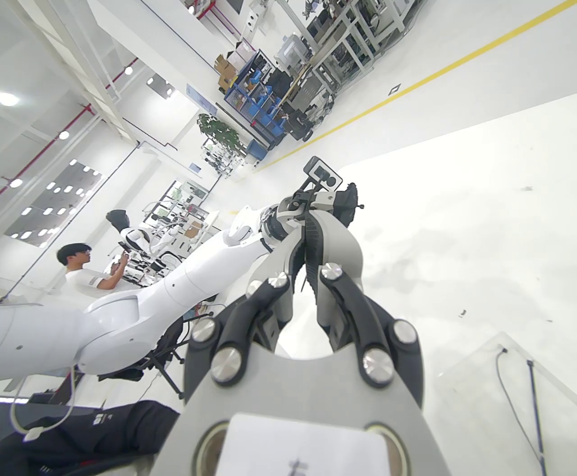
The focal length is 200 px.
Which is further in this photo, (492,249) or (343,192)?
(492,249)

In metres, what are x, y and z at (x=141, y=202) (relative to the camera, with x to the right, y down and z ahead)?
(-4.482, -0.549, 5.478)

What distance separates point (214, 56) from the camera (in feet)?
15.10

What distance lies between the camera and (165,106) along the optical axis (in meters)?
5.72

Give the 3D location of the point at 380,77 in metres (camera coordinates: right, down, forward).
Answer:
(1.043, -2.025, 2.792)

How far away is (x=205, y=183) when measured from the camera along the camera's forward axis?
6297 mm

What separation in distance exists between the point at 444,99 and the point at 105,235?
23.989 ft

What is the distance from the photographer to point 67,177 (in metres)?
5.07

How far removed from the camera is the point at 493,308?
0.26 meters

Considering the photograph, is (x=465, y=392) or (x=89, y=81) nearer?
(x=465, y=392)

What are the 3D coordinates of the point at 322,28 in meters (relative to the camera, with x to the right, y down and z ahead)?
(0.280, -3.266, 3.373)

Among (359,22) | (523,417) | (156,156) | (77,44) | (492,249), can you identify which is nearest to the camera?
(523,417)

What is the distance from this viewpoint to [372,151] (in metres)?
1.96

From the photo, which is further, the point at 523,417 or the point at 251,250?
the point at 251,250

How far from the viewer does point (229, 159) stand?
5976mm

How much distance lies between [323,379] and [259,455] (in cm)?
2.1

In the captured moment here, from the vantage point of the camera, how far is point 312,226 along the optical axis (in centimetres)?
11.6

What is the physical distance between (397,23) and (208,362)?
4.20 metres

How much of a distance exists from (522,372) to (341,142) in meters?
2.67

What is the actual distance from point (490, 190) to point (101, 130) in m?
8.14

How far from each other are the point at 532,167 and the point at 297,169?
3.08 metres

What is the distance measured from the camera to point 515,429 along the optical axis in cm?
19.6

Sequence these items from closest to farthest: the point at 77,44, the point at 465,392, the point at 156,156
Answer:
the point at 465,392, the point at 77,44, the point at 156,156
